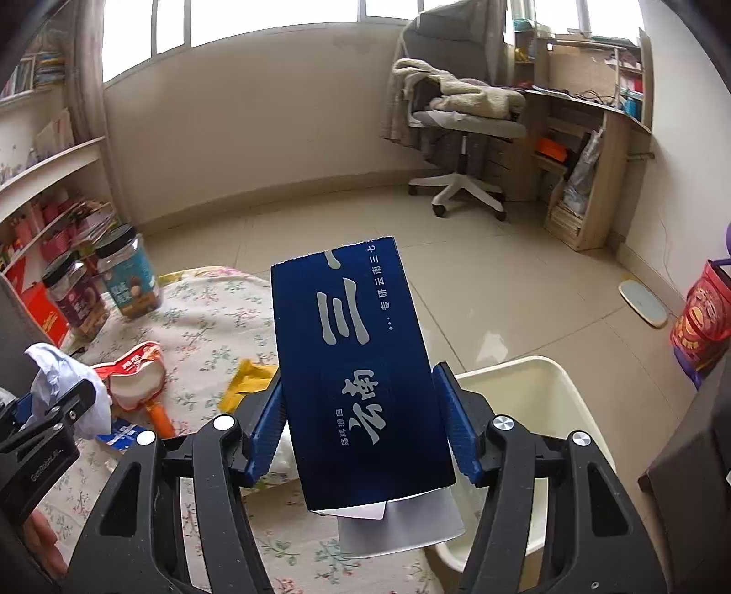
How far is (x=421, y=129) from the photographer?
136.2 cm

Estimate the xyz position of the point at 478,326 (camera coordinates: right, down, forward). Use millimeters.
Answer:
(308, 74, 727)

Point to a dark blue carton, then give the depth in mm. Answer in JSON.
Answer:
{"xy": [361, 370], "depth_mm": 98}

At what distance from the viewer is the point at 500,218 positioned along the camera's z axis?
1.252 meters

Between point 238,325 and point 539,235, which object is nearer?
point 238,325

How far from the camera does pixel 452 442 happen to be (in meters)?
0.084

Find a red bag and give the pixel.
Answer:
(704, 320)

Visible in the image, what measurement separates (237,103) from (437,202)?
46.35 inches

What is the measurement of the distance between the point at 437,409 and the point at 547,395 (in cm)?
32.2

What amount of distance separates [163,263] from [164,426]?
1.183 metres

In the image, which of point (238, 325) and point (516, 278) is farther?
point (516, 278)

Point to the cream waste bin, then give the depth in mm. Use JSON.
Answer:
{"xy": [562, 411], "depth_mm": 278}

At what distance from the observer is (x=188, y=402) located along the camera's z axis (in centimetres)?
28.2

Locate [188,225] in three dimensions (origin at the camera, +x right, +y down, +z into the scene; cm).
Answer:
(-105.6, -43.7, 140.6)

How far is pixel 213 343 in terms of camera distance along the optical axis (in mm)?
358

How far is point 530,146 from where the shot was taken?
1.275 metres

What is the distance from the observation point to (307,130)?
1.330 m

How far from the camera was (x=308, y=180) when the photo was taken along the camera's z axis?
1514mm

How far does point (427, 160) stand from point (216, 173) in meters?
1.271

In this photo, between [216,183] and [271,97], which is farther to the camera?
[216,183]
